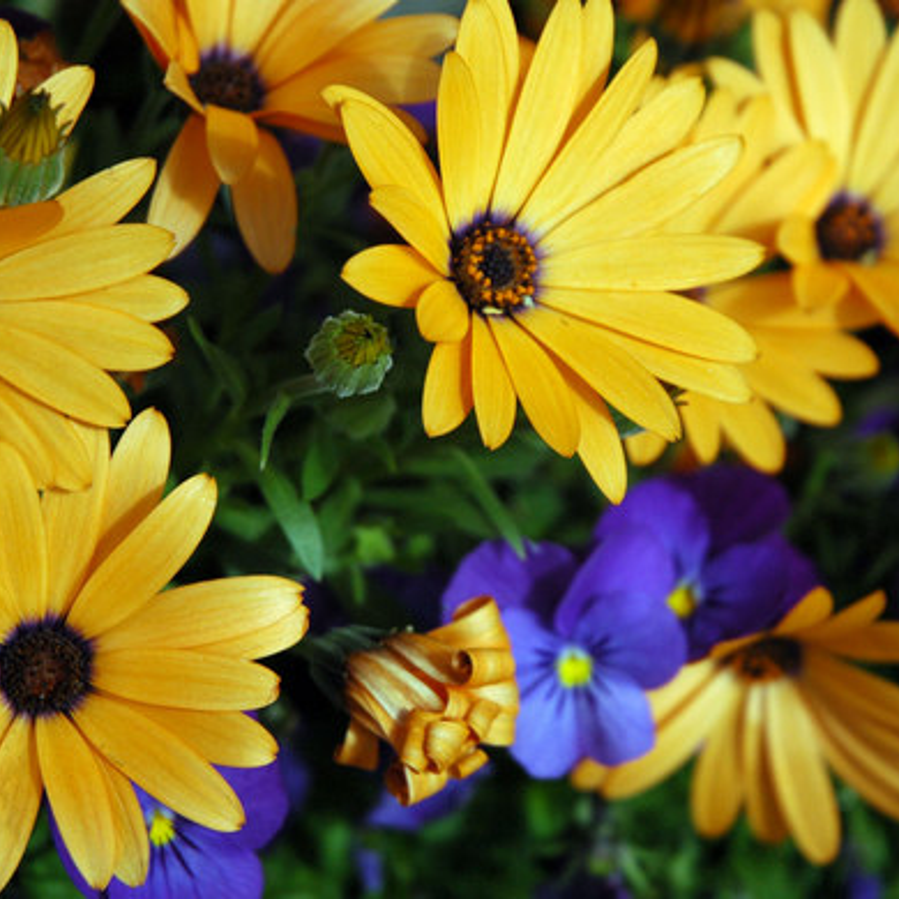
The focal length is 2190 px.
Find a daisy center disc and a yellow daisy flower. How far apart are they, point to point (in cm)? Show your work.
Daisy center disc: at (44, 667), depth ~ 25.8 cm
Yellow daisy flower: at (801, 727), depth ~ 32.2 cm
Gap in the image plane ~ 9.9 cm
Depth gap = 32.2 - 25.8 = 6.4 cm
Straight-line distance = sqrt(gap in the image plane**2 + depth gap**2) = sqrt(9.9**2 + 6.4**2) = 11.8 cm
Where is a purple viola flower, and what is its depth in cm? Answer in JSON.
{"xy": [582, 644], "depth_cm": 30.0}
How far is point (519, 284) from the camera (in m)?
0.27
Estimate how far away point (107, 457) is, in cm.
25.5
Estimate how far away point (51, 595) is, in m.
0.26
